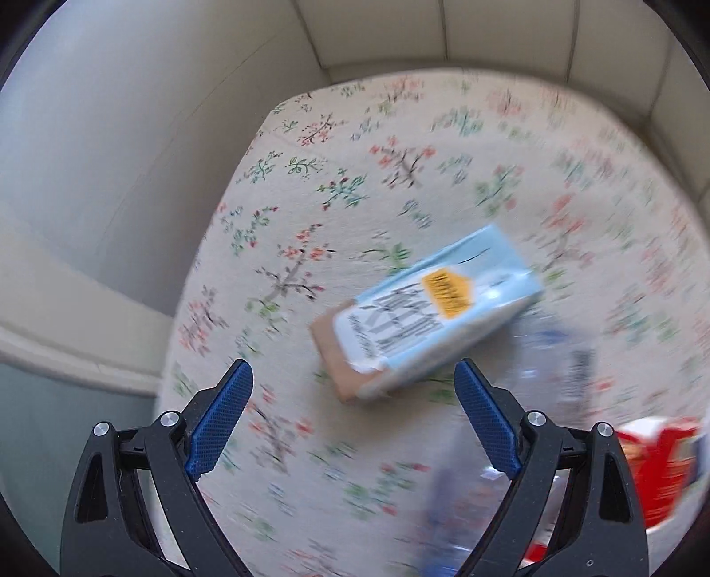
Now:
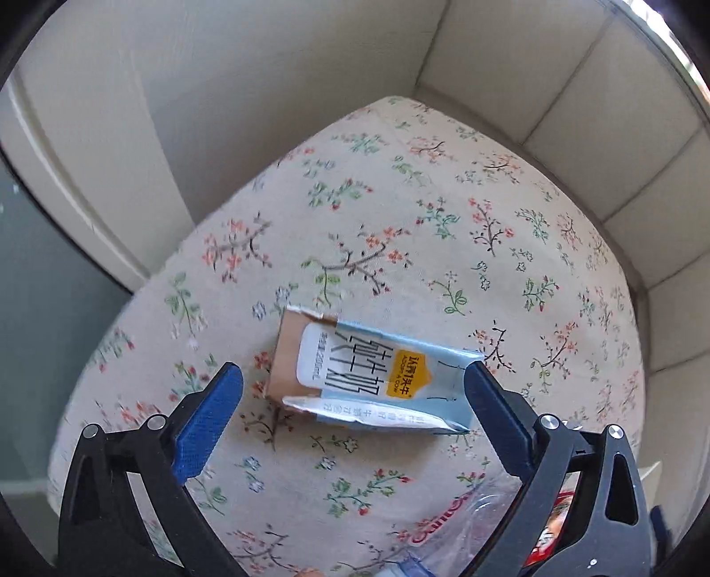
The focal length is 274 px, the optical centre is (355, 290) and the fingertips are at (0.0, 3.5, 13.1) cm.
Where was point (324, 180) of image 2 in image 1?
[239, 226]
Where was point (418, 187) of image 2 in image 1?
[315, 175]
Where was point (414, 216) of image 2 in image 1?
[319, 205]
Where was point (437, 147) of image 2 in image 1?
[327, 123]
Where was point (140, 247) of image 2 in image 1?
[145, 359]
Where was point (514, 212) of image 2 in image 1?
[428, 127]
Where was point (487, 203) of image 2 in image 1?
[392, 140]
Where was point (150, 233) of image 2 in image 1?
[144, 346]
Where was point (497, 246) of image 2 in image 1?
[420, 174]
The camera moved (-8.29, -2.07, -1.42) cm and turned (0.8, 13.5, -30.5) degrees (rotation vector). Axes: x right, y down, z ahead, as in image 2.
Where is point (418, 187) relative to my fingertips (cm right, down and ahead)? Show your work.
Same point in image 1: (315, 175)
Lens distortion: small
Corrected for the turn = (315, 175) rotated by (-0.8, -13.5, 30.5) degrees = (316, 154)
Parallax in x = 316 − 418 = -102 px
Pixels from centre = 316 − 355 = -39 px
Depth = (focal length × move right − pixels from centre × move ahead) ÷ parallax = (274 × (-8.29) − (-39) × (-1.42)) ÷ (-102) = (-2271.46 − 55.38) ÷ (-102) = -2326.84 ÷ (-102) = 22.8 cm
Right of the camera ≈ 5.6 cm
Down from the camera ≈ -9.2 cm
Offset = (right, down, depth) − fingertips = (5.6, -9.2, 22.8) − (0.0, 3.5, 13.1) = (5.6, -12.7, 9.7) cm
Between the fingers? no
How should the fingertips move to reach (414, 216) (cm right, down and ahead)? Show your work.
Same point in image 1: (319, 205)
Lens distortion: small
Corrected for the turn = (319, 205) rotated by (-0.8, -13.5, 30.5) degrees = (304, 182)
Parallax in x = 304 − 414 = -110 px
Pixels from centre = 304 − 355 = -51 px
Depth = (focal length × move right − pixels from centre × move ahead) ÷ parallax = (274 × (-8.29) − (-51) × (-1.42)) ÷ (-110) = (-2271.46 − 72.42) ÷ (-110) = -2343.88 ÷ (-110) = 21.3 cm
Right of the camera ≈ 4.8 cm
Down from the camera ≈ -6.0 cm
Offset = (right, down, depth) − fingertips = (4.8, -6.0, 21.3) − (0.0, 3.5, 13.1) = (4.8, -9.5, 8.2) cm
Between the fingers? no
